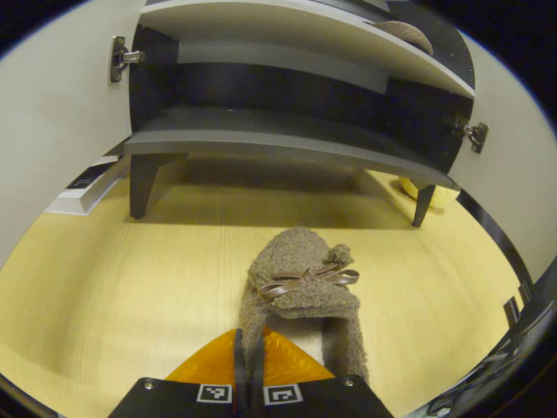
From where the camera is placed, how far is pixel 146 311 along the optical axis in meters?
0.136

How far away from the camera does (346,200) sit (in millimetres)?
372

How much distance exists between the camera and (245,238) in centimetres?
23.9

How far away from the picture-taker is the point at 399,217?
37.0cm

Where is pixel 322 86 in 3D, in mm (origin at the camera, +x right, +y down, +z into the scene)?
(104, -295, 394)

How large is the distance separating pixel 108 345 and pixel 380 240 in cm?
35.2

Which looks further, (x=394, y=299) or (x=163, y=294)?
(x=394, y=299)

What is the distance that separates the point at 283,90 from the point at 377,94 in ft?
0.776

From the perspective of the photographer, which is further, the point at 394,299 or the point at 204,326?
the point at 394,299

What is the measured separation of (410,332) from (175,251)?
10.74 inches

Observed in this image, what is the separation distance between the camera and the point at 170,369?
10.0 cm

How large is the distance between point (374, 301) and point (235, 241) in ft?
0.564

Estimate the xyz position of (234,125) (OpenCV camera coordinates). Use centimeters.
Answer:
(-4.5, -10.8, 22.6)

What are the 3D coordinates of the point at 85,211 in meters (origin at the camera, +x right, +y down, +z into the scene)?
(-0.258, -0.003, 0.210)

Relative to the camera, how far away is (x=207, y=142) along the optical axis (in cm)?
17.1

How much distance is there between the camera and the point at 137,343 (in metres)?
0.109

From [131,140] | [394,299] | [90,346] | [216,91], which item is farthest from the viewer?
[216,91]

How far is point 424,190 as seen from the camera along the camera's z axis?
0.318m

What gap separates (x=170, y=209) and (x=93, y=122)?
0.550 feet

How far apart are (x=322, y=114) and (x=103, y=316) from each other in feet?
1.727

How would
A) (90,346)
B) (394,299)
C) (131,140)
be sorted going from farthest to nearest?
(394,299) > (131,140) > (90,346)

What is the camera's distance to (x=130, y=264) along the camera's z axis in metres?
0.170

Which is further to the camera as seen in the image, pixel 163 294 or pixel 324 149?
pixel 324 149
